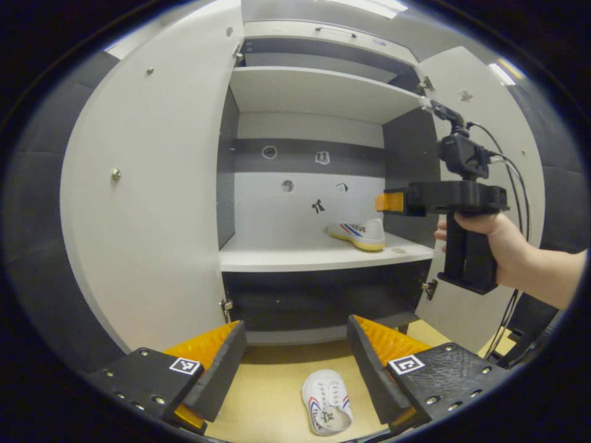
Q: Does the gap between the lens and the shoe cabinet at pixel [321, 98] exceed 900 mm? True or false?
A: False.
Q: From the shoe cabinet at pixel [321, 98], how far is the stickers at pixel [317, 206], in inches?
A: 14.7 in.
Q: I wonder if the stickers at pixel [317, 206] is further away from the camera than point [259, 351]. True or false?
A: True.
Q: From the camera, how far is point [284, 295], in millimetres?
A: 544 mm.
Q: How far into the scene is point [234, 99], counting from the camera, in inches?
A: 17.0 in.
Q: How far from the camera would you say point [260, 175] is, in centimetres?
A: 56.0 cm.
